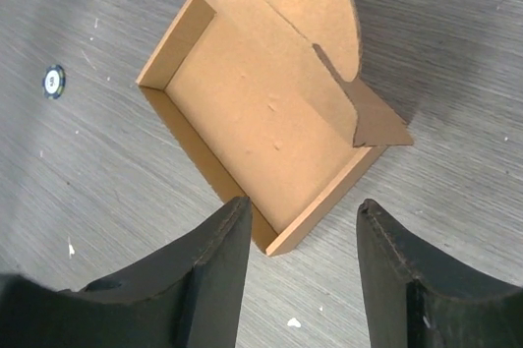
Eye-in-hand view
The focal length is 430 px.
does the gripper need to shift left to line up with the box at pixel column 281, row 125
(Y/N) Y.
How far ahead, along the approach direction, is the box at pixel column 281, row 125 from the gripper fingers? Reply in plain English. Measured along the approach axis, the fingertips are short of the box at pixel column 281, row 125 by 0.152 metres.
